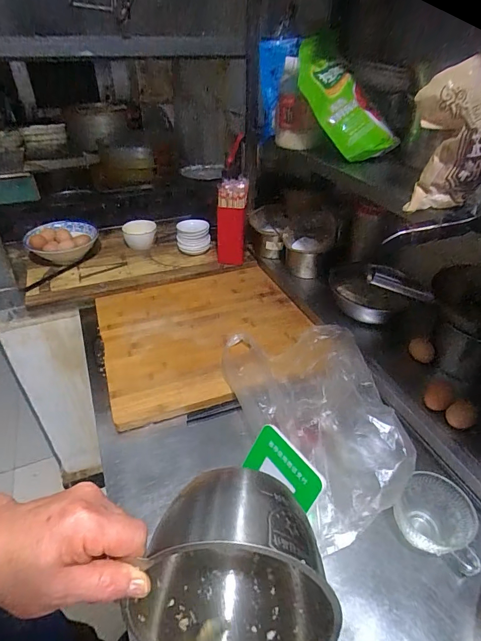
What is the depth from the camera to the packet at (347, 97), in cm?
66.6
